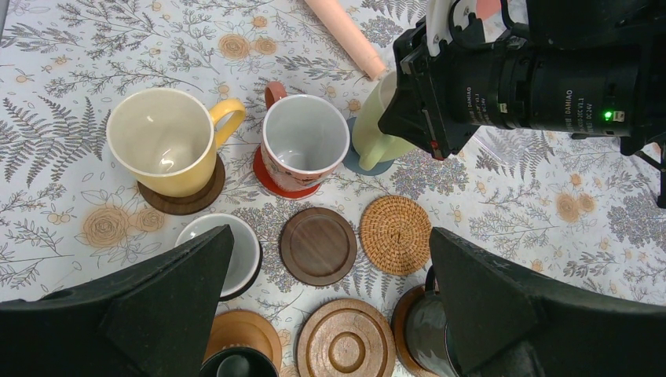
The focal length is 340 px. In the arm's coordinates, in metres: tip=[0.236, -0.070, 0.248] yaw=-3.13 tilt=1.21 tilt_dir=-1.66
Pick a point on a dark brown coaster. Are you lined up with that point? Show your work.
Dark brown coaster: pixel (317, 241)
Spot straight below the gripper: (275, 275)
Gap right in the image ≈ 0.045 m
Gap up in the image ≈ 0.039 m
Image right, in the arm's axes = (cos(yaw), sin(yaw)) = (cos(-3.13), sin(-3.13)) = (-1.000, -0.012)
Image up, in the arm's axes = (-sin(yaw), cos(yaw)) = (0.012, -1.000)
Move = gap right · image right + gap up · image up = 0.045 · (-1.000, -0.012) + 0.039 · (0.012, -1.000) = (-0.045, -0.040) m
Target = tip + move = (0.236, -0.070) + (-0.045, -0.040) = (0.191, -0.110) m
Length of the move = √((-0.045)² + (-0.040)²) = 0.060 m
Lined up (within 0.02 m)? 0.060 ≥ 0.02, so no
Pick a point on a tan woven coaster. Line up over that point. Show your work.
Tan woven coaster: pixel (396, 227)
Spot straight below the gripper: (275, 275)
Gap right in the image ≈ 0.145 m
Gap up in the image ≈ 0.061 m
Image right, in the arm's axes = (cos(yaw), sin(yaw)) = (cos(-3.13), sin(-3.13)) = (-1.000, -0.012)
Image up, in the arm's axes = (-sin(yaw), cos(yaw)) = (0.012, -1.000)
Move = gap right · image right + gap up · image up = 0.145 · (-1.000, -0.012) + 0.061 · (0.012, -1.000) = (-0.144, -0.063) m
Target = tip + move = (0.236, -0.070) + (-0.144, -0.063) = (0.092, -0.133) m
Length of the move = √((-0.144)² + (-0.063)²) = 0.157 m
Already lined up (within 0.02 m)? 0.157 ≥ 0.02, so no
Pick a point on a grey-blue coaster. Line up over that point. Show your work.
Grey-blue coaster: pixel (354, 168)
Spot straight below the gripper: (275, 275)
Gap right in the image ≈ 0.093 m
Gap up in the image ≈ 0.136 m
Image right, in the arm's axes = (cos(yaw), sin(yaw)) = (cos(-3.13), sin(-3.13)) = (-1.000, -0.012)
Image up, in the arm's axes = (-sin(yaw), cos(yaw)) = (0.012, -1.000)
Move = gap right · image right + gap up · image up = 0.093 · (-1.000, -0.012) + 0.136 · (0.012, -1.000) = (-0.091, -0.137) m
Target = tip + move = (0.236, -0.070) + (-0.091, -0.137) = (0.145, -0.207) m
Length of the move = √((-0.091)² + (-0.137)²) = 0.164 m
Already lined up (within 0.02 m)? 0.164 ≥ 0.02, so no
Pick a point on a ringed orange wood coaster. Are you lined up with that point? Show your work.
Ringed orange wood coaster: pixel (345, 345)
Spot straight below the gripper: (275, 275)
Gap right in the image ≈ 0.079 m
Gap up in the image ≈ -0.072 m
Image right, in the arm's axes = (cos(yaw), sin(yaw)) = (cos(-3.13), sin(-3.13)) = (-1.000, -0.012)
Image up, in the arm's axes = (-sin(yaw), cos(yaw)) = (0.012, -1.000)
Move = gap right · image right + gap up · image up = 0.079 · (-1.000, -0.012) + (-0.072) · (0.012, -1.000) = (-0.080, 0.071) m
Target = tip + move = (0.236, -0.070) + (-0.080, 0.071) = (0.156, 0.001) m
Length of the move = √((-0.080)² + 0.071²) = 0.107 m
Lined up (within 0.02 m)? 0.107 ≥ 0.02, so no
